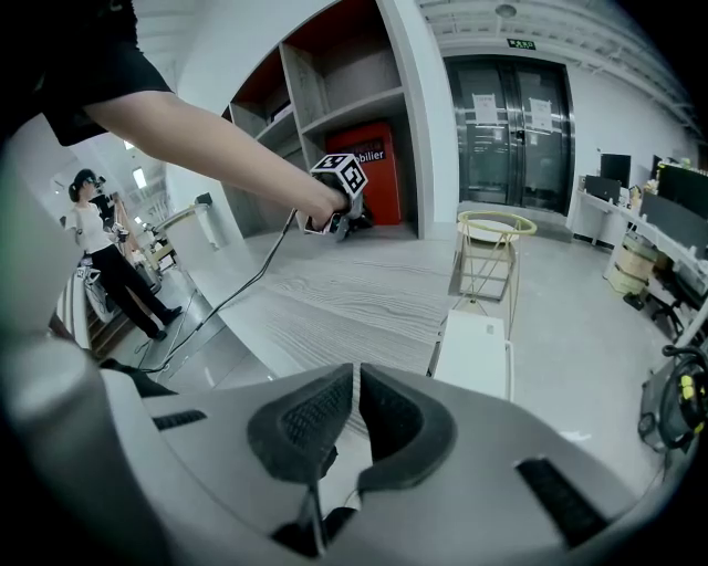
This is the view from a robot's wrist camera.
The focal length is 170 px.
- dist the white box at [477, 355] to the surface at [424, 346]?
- Estimated: 59.6 cm.
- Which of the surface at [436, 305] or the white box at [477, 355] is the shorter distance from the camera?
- The surface at [436, 305] is the nearer one.
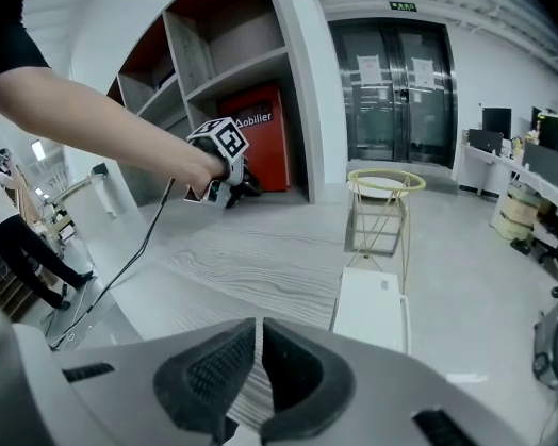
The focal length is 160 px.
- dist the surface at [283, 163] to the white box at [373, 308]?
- Estimated: 61.6 cm.
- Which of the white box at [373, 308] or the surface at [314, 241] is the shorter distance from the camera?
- The surface at [314, 241] is the nearer one.
